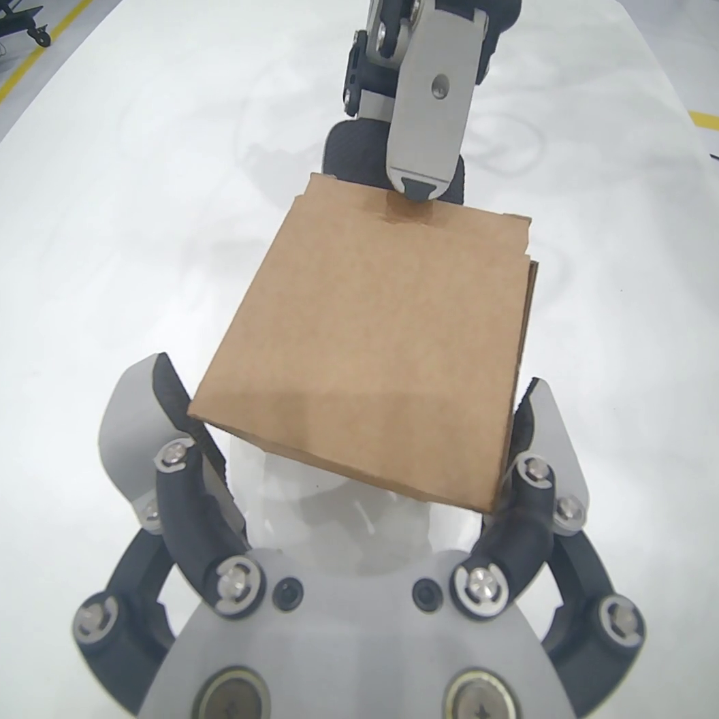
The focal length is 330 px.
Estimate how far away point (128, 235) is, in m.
0.203
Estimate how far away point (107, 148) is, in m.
0.231
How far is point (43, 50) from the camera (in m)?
1.415
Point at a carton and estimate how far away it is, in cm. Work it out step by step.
Pixel: (382, 341)
Opposite edges: (238, 308), (518, 367)
Size in pixels = sqrt((518 - 238)^2 + (367 - 308)^2) = 286 px
Actual size ≈ 8.2 cm
Distance = focal length * actual size / size in pixels = 330 * 8.2 / 286 = 9.5 cm
